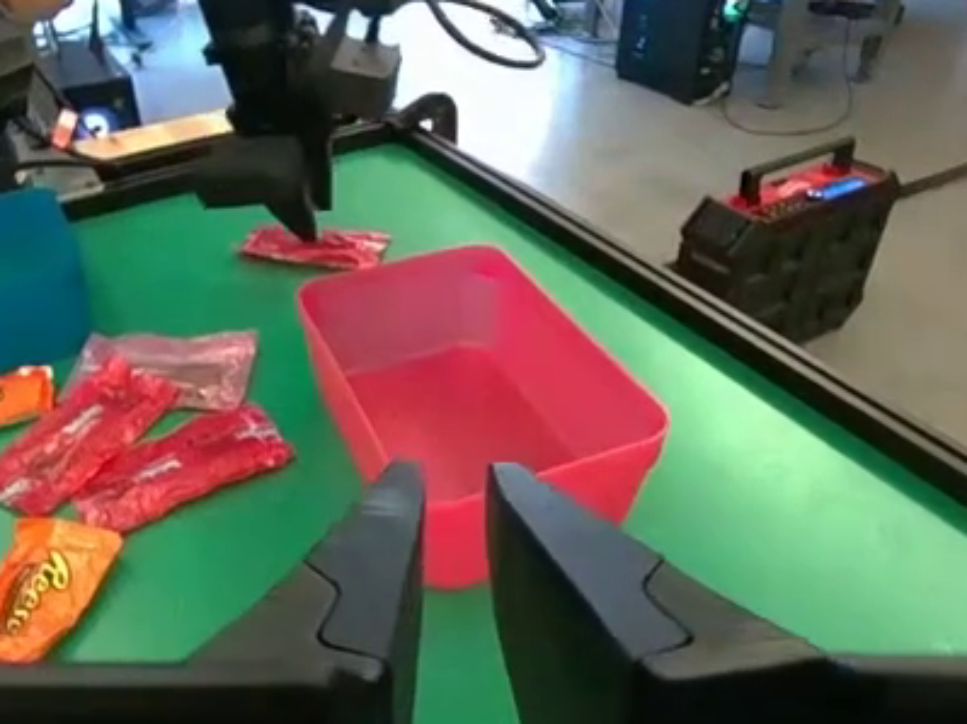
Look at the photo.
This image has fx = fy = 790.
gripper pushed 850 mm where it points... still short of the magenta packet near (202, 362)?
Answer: no
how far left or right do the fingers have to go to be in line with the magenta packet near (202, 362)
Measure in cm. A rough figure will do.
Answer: 13 left
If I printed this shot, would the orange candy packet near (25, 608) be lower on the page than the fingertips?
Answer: yes
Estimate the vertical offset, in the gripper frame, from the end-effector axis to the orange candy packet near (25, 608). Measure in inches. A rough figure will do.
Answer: 6 down
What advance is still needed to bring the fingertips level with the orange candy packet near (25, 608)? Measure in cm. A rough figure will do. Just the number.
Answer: 18
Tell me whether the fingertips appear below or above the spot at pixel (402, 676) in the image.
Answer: above
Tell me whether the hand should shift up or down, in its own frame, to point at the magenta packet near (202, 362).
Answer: down
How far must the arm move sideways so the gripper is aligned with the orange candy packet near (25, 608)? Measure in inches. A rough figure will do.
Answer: 7 left
